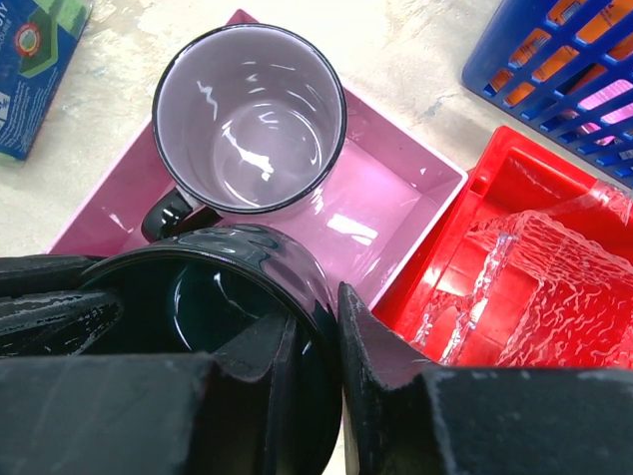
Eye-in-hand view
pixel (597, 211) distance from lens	7.8 in.
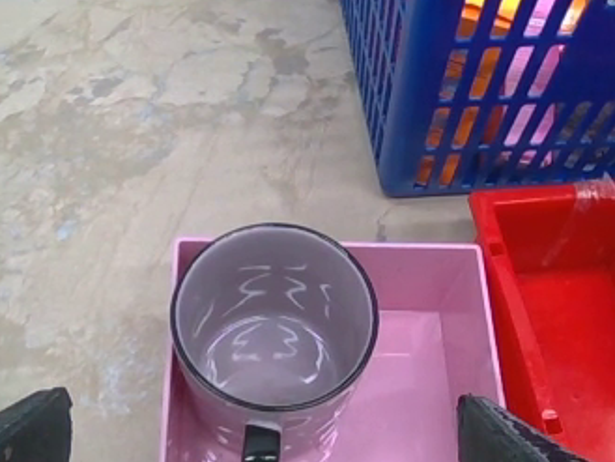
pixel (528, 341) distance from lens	12.9 in.
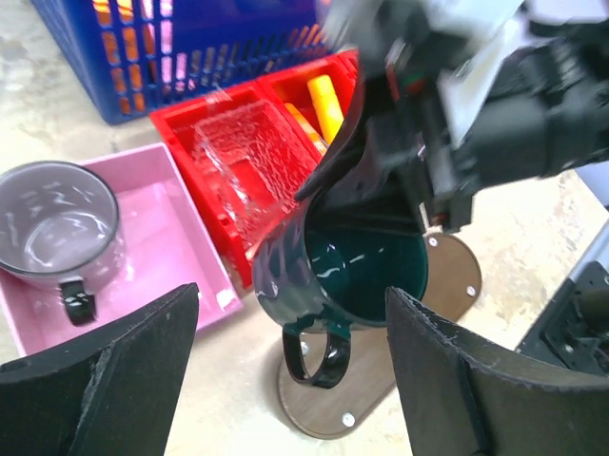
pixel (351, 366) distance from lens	14.6 in.
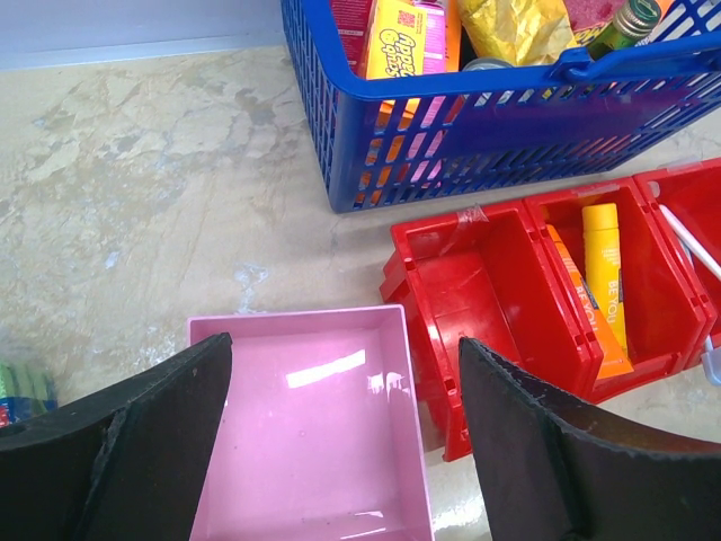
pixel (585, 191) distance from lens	15.0 in.
